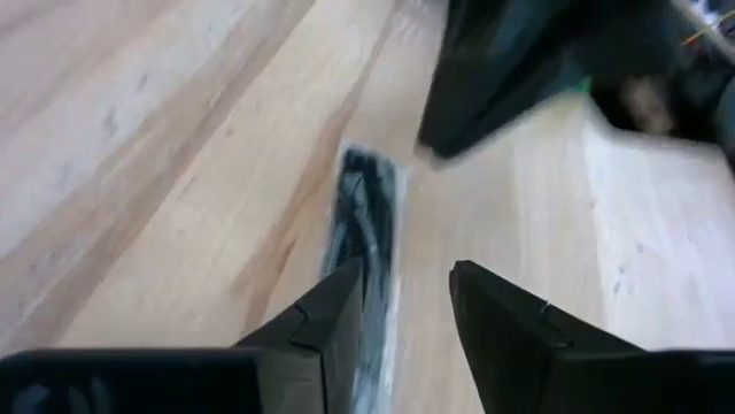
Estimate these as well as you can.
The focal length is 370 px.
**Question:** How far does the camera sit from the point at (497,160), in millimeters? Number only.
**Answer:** 233

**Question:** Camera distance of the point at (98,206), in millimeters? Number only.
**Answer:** 114

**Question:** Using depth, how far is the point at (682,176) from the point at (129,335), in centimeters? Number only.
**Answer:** 49.7

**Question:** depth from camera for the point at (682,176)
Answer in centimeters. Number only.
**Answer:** 39.3

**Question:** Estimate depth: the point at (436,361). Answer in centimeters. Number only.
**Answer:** 15.0

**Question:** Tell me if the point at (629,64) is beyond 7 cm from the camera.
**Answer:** yes

